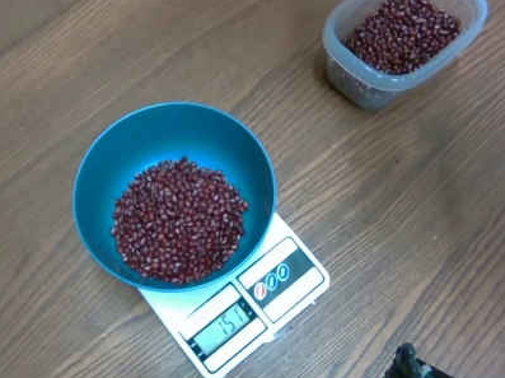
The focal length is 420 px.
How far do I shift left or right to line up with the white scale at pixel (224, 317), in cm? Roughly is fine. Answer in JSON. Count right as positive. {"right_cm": 3}
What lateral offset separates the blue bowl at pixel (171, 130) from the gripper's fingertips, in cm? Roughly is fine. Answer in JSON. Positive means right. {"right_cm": -2}
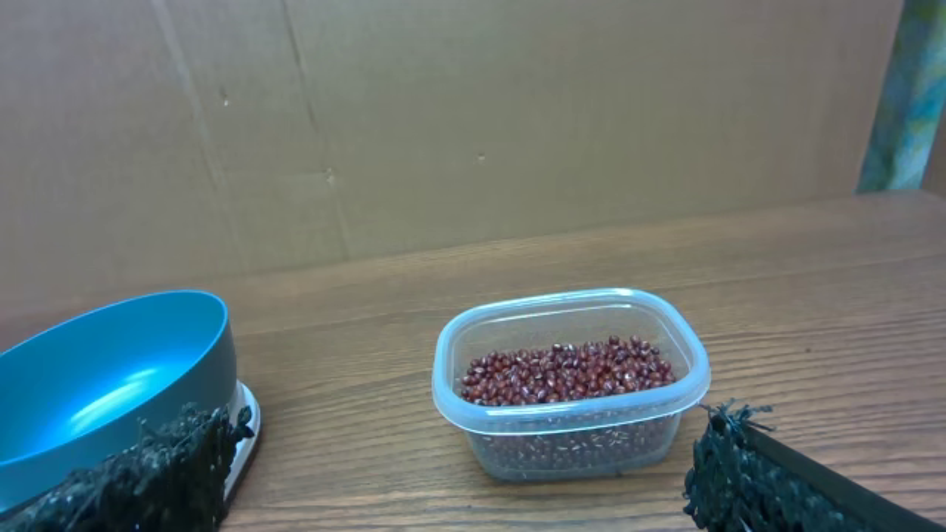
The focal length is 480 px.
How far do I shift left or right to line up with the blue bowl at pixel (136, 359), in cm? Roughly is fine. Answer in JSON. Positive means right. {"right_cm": -26}
